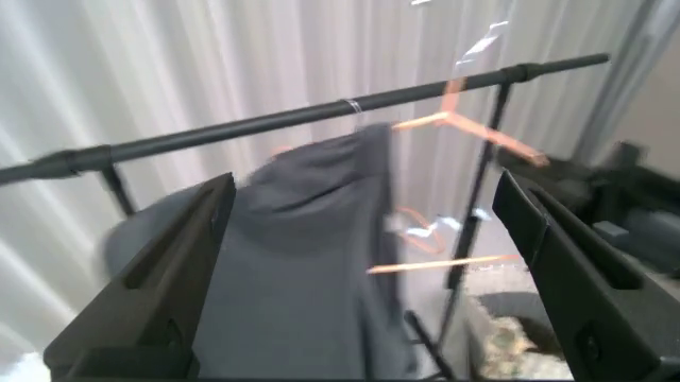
Prompt: In this picture, how far from the camera is the point at (x=659, y=16)? Give it in feet.
Response: Roughly 4.2 ft

Prompt: 2.3 ft — is the point at (x=616, y=24) closer than that to the camera? (Y/N)
Response: N

Prompt: Length of the straight line joining the point at (x=407, y=151) and the point at (x=659, y=16)? Give it in feet.
Response: Roughly 3.4 ft

Prompt: depth from camera for the point at (x=407, y=151)
Give it in feet.
Response: Roughly 4.7 ft

Prompt: The point at (x=542, y=98) — depth? Give it in feet.
Response: Roughly 5.1 ft

Prompt: Range to the point at (x=159, y=191)? Give it in feet.
Response: Roughly 4.0 ft

Prompt: Compare the depth of the point at (x=184, y=19) and the point at (x=52, y=326). Which is farther?
Response: The point at (x=52, y=326)

